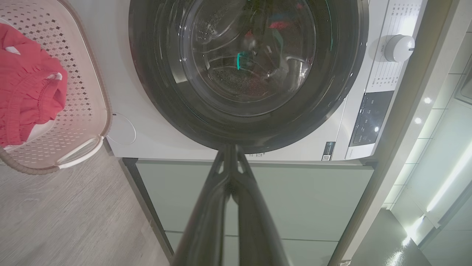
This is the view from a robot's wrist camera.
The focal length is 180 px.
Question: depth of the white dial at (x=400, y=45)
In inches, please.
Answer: roughly 14.7 in

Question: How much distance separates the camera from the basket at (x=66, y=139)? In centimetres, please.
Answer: roughly 39.7 cm

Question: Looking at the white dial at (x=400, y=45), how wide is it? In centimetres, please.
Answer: roughly 6.0 cm

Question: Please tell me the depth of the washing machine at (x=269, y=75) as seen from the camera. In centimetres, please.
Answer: roughly 46.2 cm

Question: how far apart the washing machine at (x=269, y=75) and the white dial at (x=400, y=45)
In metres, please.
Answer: roughly 0.286 m

